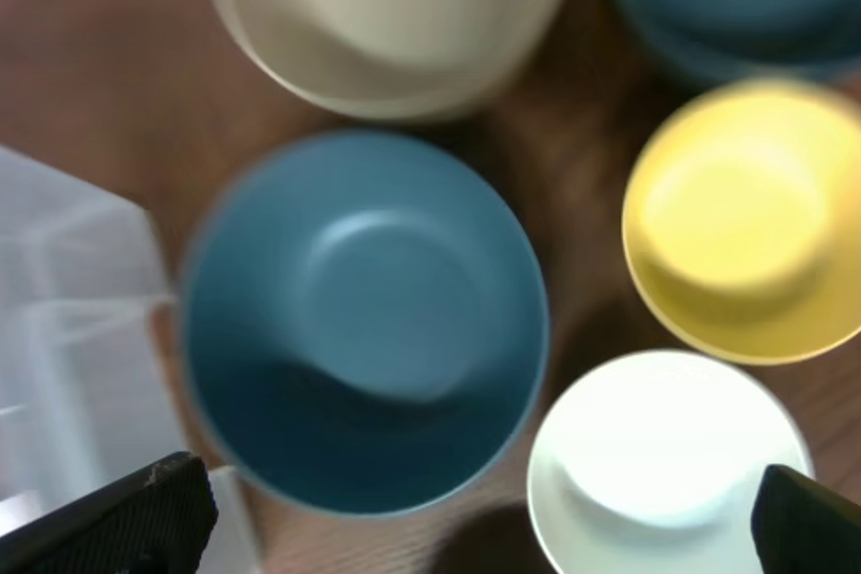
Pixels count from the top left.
Query: Suppose the yellow cup were carried across to the other side of the gripper. Would the gripper then be to the right of it, as the camera sees it?
Result: Yes.
Query: When the gripper slides sideways to push the yellow cup, which side of the gripper trails, right or left, from the camera's view?
Result: Left.
Query: To drag the white bowl at [664, 433] toward the middle of the image, which side of it do you hold, right or left?
Result: Left.
